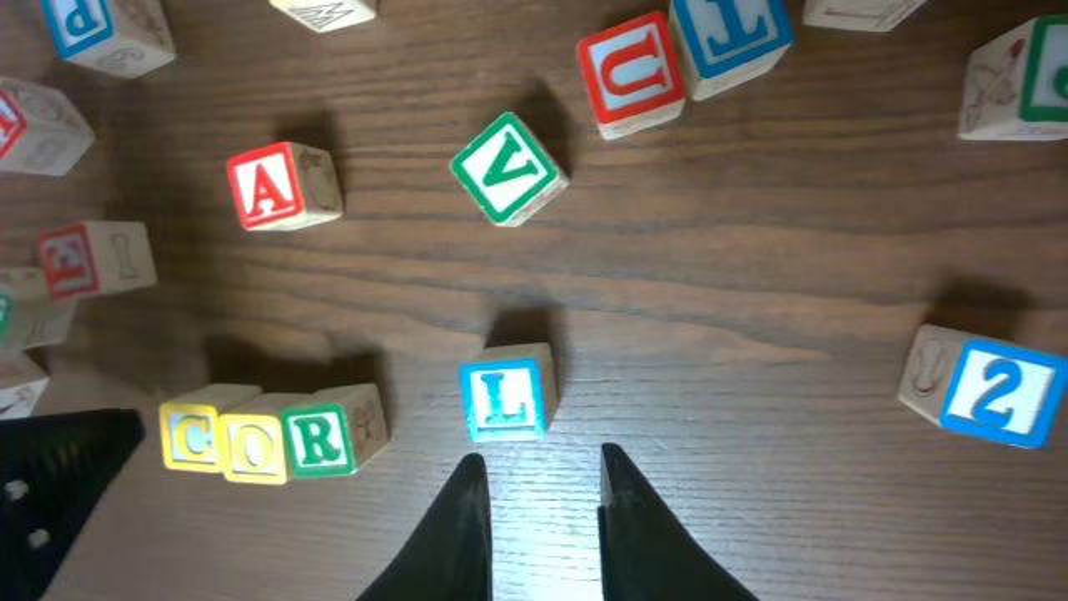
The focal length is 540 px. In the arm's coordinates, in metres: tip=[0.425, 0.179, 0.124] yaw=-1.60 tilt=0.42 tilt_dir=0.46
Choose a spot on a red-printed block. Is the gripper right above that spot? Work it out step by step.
Red-printed block: at (284, 177)
Spot straight below the gripper: (595, 364)
Offset right in the picture ≈ -0.117 m
Offset up in the picture ≈ 0.074 m
Picture right, in the arm's axes = (cos(yaw), sin(yaw)) = (cos(-1.60), sin(-1.60)) = (-0.029, -1.000)
Picture up, in the arm's axes = (-sin(yaw), cos(yaw)) = (1.000, -0.029)
Move = offset right × picture right + offset up × picture up = -0.117 × (-0.029, -1.000) + 0.074 × (1.000, -0.029) = (0.077, 0.115) m
Goal = tip + move = (0.425, 0.179) + (0.077, 0.115) = (0.502, 0.294) m
Distance to move = √(0.077² + 0.115²) = 0.138 m
Lined up (within 0.02 m)? 0.138 ≥ 0.02, so no
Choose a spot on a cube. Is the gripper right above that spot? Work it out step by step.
Cube: at (109, 32)
Spot straight below the gripper: (595, 364)
Offset right in the picture ≈ -0.194 m
Offset up in the picture ≈ 0.133 m
Picture right, in the arm's axes = (cos(yaw), sin(yaw)) = (cos(-1.60), sin(-1.60)) = (-0.029, -1.000)
Picture up, in the arm's axes = (-sin(yaw), cos(yaw)) = (1.000, -0.029)
Move = offset right × picture right + offset up × picture up = -0.194 × (-0.029, -1.000) + 0.133 × (1.000, -0.029) = (0.139, 0.190) m
Goal = tip + move = (0.425, 0.179) + (0.139, 0.190) = (0.564, 0.369) m
Distance to move = √(0.139² + 0.190²) = 0.235 m
Lined up (within 0.02 m)? 0.235 ≥ 0.02, so no
